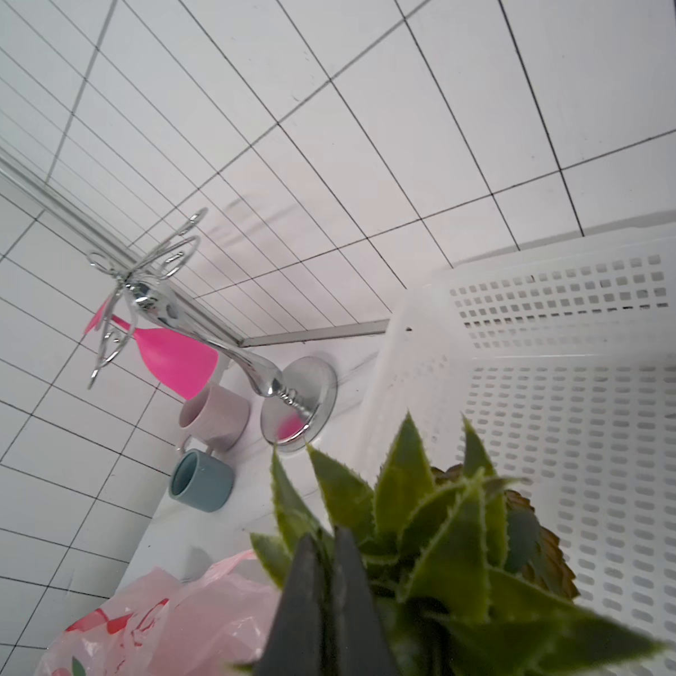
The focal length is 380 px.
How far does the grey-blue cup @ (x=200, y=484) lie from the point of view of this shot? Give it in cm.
Around 57.4 cm
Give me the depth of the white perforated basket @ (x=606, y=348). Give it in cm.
Around 33.2 cm
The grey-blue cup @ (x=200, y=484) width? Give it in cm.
Around 9.9 cm
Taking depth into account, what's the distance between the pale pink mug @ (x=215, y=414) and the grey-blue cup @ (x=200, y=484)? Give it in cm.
Around 11.2 cm
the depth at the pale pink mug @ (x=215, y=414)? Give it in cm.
Around 64.6 cm
